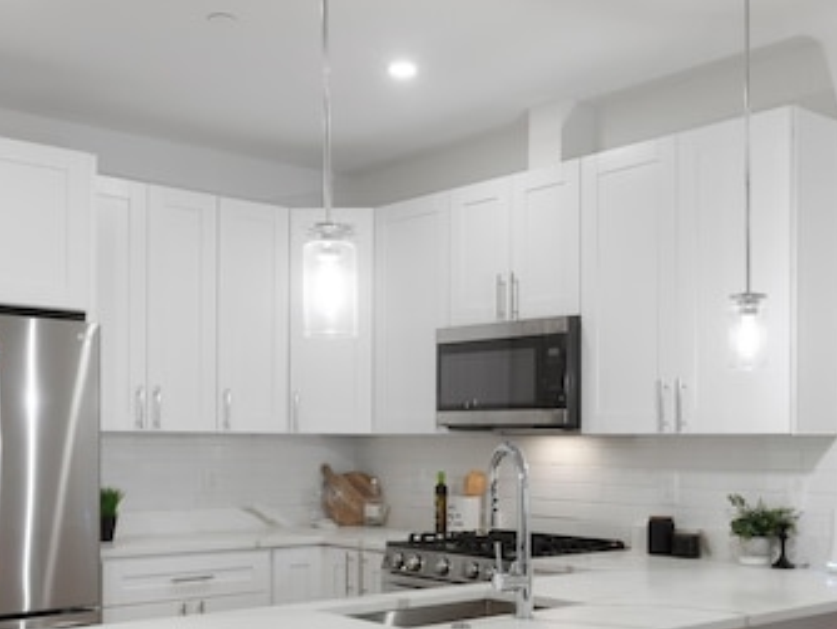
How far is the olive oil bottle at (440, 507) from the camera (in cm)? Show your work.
Edge pixels: (441, 471), (441, 535)
Actual size ≈ 29.2 cm
Size in the image = 535 - 471 = 64 px
Focal length ≈ 1150 px
Distance from the camera = focal length × actual size / size in the image = 1150 × 29.2 / 64 = 524.7 cm
